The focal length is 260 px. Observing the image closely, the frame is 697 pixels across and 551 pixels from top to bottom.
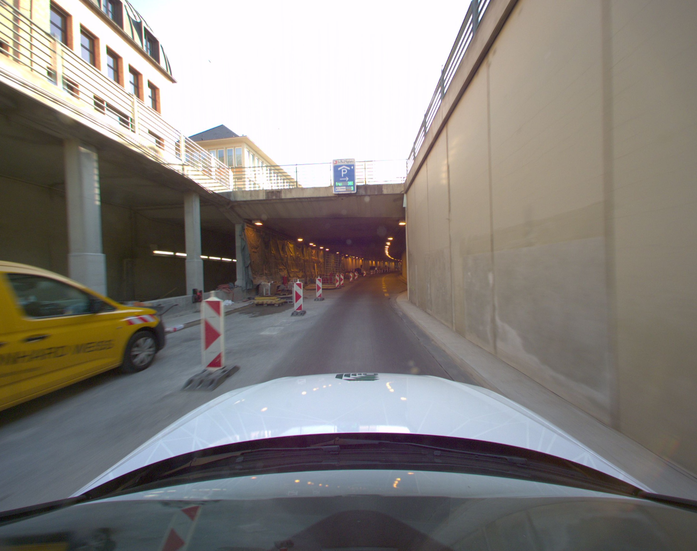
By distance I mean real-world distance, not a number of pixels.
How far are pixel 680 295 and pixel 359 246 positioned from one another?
3281 centimetres

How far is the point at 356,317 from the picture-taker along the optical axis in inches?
351

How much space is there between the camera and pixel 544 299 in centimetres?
312

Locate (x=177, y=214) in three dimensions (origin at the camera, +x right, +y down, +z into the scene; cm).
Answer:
(-931, -310, 1376)

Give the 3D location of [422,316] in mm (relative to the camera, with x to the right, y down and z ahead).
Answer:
(2183, 1327, 8277)

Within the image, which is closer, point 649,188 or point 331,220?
point 649,188

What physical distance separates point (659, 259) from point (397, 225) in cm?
1557

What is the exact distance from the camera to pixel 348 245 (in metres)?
32.0

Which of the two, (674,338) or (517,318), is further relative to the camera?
(517,318)

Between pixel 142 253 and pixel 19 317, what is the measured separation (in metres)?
13.1

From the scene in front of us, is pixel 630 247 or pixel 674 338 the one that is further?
pixel 630 247

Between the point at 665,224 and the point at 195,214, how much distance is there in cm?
1245

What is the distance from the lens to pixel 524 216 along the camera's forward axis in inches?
134

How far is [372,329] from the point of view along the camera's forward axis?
706 centimetres

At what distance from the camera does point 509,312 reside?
3.84 meters

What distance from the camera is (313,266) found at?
104ft

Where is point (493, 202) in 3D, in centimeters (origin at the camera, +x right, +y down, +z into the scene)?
(224, -114, 419)

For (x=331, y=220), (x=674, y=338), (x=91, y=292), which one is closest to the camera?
(x=674, y=338)

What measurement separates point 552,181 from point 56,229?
49.5 ft

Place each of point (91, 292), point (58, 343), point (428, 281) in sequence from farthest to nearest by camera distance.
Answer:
1. point (428, 281)
2. point (91, 292)
3. point (58, 343)

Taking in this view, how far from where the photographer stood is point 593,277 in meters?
2.45

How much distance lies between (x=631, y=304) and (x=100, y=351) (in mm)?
5946

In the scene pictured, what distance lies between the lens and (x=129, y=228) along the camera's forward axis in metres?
12.9
